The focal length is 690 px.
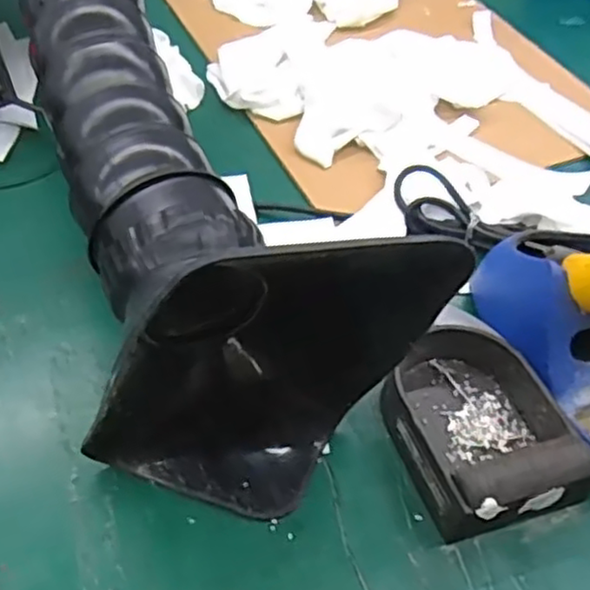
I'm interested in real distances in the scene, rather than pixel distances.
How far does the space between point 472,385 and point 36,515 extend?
0.24m

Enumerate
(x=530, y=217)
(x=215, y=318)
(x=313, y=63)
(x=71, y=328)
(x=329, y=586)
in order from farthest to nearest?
1. (x=313, y=63)
2. (x=530, y=217)
3. (x=71, y=328)
4. (x=215, y=318)
5. (x=329, y=586)

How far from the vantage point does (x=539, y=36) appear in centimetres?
70.0

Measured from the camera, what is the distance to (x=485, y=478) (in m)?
0.32

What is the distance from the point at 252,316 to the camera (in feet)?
1.15

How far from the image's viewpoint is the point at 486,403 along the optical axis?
38.4 cm

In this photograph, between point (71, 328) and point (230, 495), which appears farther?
point (71, 328)

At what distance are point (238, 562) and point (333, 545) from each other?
0.150ft

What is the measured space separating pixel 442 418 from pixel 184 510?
0.468ft

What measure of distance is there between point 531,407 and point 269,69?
0.33 meters

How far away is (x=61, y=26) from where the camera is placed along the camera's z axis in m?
0.39

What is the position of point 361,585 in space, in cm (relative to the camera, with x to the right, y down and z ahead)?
(3.0, 13.2, 32.1)

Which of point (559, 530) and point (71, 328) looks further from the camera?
point (71, 328)

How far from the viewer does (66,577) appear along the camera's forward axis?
0.31m

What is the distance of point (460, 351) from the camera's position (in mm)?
394

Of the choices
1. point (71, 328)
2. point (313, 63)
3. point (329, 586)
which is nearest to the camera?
point (329, 586)

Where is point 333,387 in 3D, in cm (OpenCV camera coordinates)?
(1.9, 4.8, 36.4)

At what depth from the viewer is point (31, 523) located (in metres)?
0.32

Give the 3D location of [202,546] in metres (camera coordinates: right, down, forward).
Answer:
(-0.043, 0.118, 0.322)

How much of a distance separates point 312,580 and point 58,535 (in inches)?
4.76

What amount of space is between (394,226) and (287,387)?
0.15 metres

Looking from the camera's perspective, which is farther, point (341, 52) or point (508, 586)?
point (341, 52)

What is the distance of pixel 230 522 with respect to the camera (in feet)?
1.09
